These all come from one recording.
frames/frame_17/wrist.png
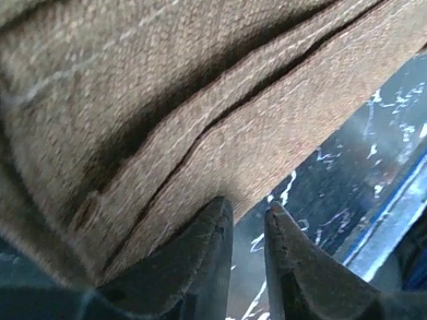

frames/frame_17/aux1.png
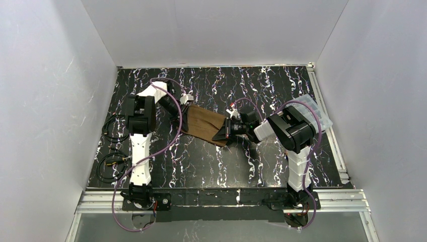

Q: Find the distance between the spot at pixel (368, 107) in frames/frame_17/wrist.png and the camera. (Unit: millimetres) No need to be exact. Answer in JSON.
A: {"value_mm": 219}
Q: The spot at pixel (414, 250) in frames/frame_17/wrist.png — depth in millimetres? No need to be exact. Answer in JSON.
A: {"value_mm": 1120}
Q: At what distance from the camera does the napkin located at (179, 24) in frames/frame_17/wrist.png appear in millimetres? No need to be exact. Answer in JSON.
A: {"value_mm": 82}
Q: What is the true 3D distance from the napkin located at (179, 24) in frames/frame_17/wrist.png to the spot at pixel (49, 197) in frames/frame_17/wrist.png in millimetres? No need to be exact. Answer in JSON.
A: {"value_mm": 37}
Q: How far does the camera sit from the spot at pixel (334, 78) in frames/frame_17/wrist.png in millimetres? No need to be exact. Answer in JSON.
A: {"value_mm": 139}
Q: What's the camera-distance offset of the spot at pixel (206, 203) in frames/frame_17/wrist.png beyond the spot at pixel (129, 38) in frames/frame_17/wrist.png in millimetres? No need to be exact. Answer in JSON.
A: {"value_mm": 58}
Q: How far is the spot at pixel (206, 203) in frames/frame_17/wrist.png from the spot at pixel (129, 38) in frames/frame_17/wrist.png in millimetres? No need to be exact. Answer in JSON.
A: {"value_mm": 67}
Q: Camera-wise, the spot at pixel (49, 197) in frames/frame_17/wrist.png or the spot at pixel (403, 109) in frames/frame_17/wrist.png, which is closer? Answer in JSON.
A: {"value": "spot at pixel (49, 197) in frames/frame_17/wrist.png"}
